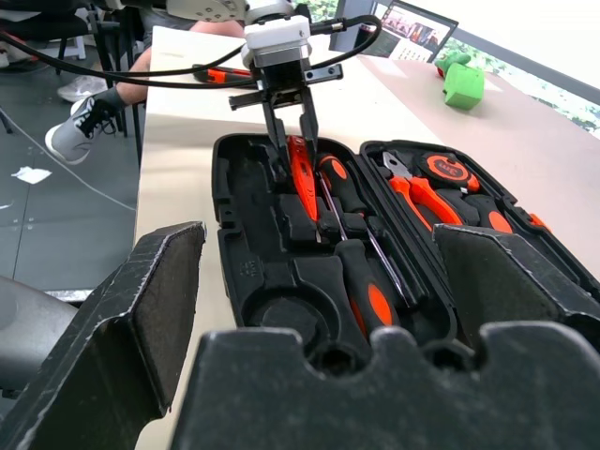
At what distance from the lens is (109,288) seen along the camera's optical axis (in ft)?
0.203

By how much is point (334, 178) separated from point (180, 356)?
0.897ft

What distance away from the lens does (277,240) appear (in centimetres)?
28.1

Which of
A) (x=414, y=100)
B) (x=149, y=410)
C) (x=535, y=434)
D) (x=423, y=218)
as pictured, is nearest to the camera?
(x=535, y=434)

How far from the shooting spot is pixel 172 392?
7.0 centimetres

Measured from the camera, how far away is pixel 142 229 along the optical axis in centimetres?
27.6

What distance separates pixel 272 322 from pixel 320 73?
0.198 meters

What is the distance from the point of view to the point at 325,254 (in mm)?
280

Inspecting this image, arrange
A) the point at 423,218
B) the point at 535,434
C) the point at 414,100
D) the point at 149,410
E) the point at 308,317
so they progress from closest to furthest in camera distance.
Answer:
the point at 535,434 → the point at 149,410 → the point at 308,317 → the point at 423,218 → the point at 414,100

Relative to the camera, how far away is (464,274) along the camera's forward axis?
85 millimetres

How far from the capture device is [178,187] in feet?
1.064

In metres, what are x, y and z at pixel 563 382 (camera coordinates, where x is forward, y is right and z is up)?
(0.044, 0.032, -0.019)

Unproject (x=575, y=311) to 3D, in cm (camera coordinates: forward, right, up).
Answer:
(5.6, 4.3, -1.3)

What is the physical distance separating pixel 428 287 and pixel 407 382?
0.230 m

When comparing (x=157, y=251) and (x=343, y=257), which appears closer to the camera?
(x=157, y=251)

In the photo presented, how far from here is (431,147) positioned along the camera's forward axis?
0.416 meters

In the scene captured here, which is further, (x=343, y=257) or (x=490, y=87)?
(x=490, y=87)

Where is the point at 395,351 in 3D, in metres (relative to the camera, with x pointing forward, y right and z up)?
(0.048, 0.013, -0.016)

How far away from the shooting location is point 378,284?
0.252 metres

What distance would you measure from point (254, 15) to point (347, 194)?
15.9 cm

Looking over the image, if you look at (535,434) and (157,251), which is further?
(157,251)

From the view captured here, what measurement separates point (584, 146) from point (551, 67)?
0.413 meters

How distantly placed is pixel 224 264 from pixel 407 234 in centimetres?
14.6
